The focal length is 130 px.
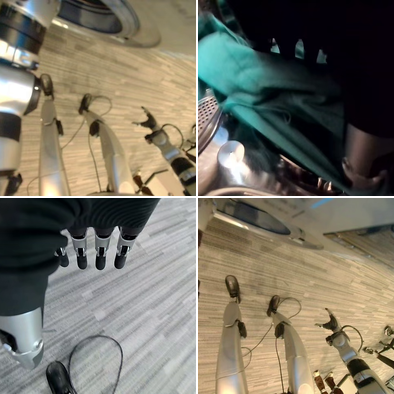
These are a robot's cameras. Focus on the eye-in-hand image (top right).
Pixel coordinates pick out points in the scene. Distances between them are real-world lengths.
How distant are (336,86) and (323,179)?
2.85 inches

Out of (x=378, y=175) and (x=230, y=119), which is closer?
(x=378, y=175)

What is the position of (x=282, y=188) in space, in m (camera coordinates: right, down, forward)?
(-0.011, 0.075, 0.102)

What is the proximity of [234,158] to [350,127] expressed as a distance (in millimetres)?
118

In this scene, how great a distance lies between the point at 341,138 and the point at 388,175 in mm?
30

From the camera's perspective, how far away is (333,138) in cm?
8.8

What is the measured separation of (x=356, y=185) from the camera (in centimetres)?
7.1

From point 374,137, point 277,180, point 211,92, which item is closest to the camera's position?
point 374,137

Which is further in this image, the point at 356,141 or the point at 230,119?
the point at 230,119

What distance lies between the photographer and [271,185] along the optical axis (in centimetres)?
10.3

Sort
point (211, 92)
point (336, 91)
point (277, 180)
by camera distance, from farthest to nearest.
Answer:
point (211, 92) > point (277, 180) > point (336, 91)

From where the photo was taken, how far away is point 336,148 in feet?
0.29

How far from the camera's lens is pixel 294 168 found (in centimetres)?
11.1

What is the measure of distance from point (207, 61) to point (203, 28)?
30 millimetres

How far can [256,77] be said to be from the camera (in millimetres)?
87

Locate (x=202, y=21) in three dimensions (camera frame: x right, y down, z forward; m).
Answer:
(-0.072, -0.059, 0.102)

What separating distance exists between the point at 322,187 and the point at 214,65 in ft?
0.41

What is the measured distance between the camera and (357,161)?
6.6cm

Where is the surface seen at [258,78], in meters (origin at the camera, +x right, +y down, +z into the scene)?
(-0.025, -0.013, 0.087)

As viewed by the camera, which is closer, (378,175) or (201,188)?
(378,175)

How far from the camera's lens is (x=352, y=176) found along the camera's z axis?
7.1cm

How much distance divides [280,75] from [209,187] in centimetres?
12.6

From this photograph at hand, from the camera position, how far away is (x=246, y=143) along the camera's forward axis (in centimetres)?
13.4
